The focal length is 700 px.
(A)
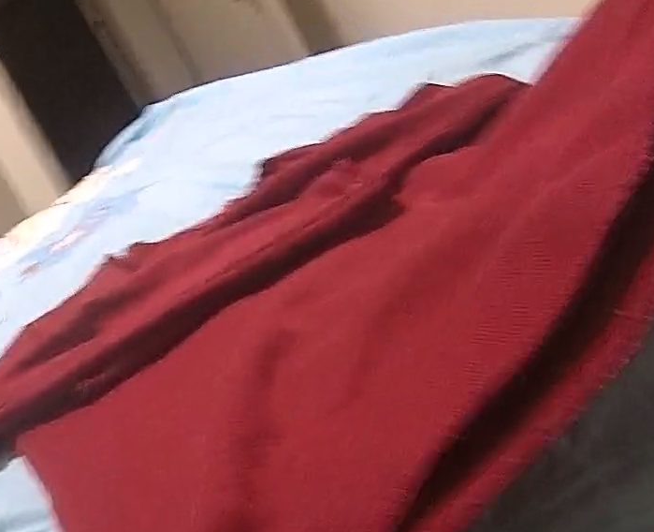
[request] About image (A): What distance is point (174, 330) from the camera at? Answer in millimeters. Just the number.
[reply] 395
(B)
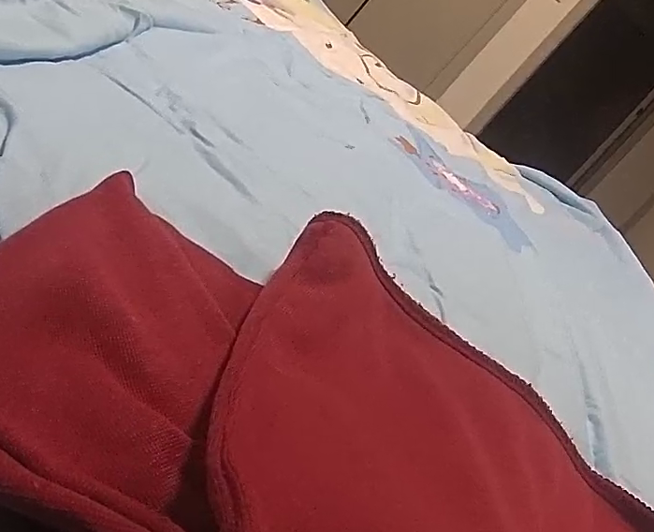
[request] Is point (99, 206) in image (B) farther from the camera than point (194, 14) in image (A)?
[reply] No
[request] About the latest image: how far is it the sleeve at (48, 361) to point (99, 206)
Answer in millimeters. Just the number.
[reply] 78
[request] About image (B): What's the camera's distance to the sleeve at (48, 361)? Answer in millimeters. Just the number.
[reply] 143
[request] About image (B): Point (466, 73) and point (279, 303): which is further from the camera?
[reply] point (466, 73)
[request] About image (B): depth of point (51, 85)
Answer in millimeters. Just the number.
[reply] 305
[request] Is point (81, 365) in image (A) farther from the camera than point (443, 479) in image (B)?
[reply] Yes
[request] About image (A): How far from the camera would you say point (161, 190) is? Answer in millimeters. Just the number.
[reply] 865
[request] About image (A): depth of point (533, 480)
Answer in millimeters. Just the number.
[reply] 206
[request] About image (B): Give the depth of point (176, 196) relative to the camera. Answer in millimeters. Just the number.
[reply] 306
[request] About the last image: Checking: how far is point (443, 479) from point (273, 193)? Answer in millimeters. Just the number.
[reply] 219
